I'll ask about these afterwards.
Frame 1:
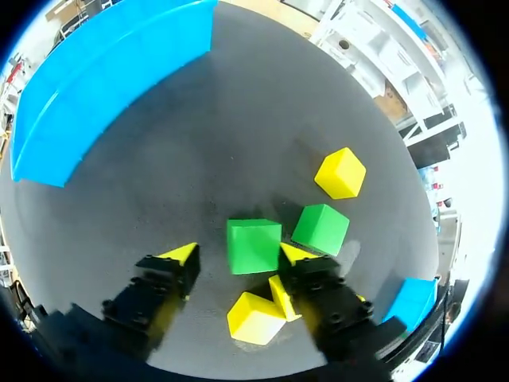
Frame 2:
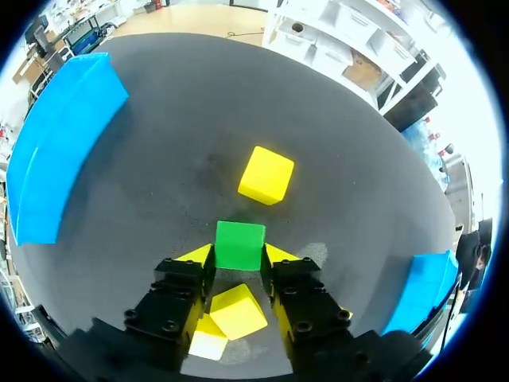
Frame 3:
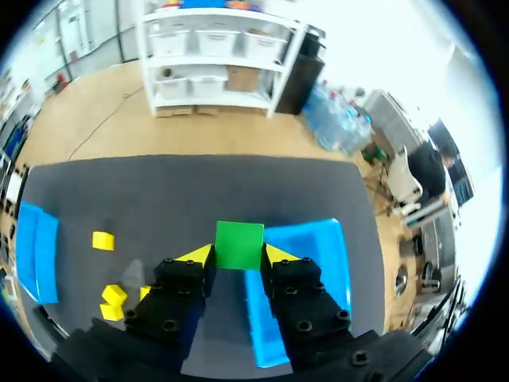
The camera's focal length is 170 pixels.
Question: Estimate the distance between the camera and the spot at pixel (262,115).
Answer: 1540 mm

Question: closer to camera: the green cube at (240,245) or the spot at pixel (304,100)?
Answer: the green cube at (240,245)

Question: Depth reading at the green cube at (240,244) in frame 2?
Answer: 99 mm

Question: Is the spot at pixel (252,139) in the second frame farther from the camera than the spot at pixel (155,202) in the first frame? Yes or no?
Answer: yes

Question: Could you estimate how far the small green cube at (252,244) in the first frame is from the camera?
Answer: 93 mm

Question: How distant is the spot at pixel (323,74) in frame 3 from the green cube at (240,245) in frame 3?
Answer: 1934 mm

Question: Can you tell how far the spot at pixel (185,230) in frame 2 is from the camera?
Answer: 123 mm

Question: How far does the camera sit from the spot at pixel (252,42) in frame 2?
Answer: 1217 mm

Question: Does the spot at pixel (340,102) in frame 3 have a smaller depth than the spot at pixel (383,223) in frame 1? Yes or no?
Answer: no

